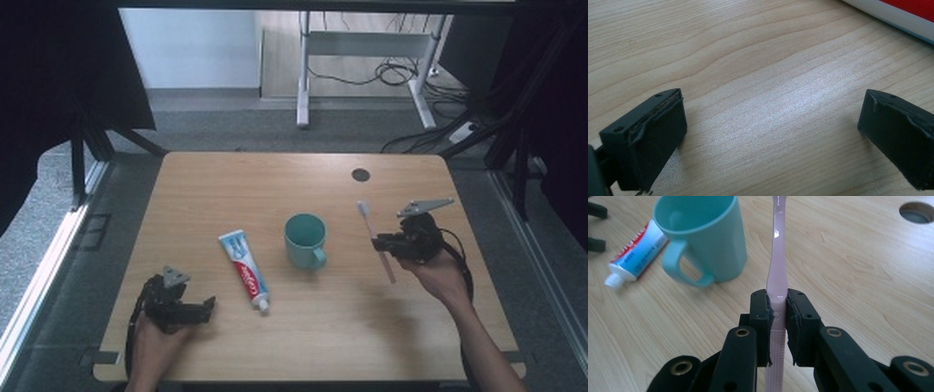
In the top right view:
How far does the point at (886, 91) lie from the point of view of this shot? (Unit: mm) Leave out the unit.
109

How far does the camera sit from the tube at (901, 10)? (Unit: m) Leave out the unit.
0.111

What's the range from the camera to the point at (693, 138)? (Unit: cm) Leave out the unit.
9.7

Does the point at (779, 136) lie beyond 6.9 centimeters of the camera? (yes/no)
Yes.

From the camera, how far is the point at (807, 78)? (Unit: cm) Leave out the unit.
11.2

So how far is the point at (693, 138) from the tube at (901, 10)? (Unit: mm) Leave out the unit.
148

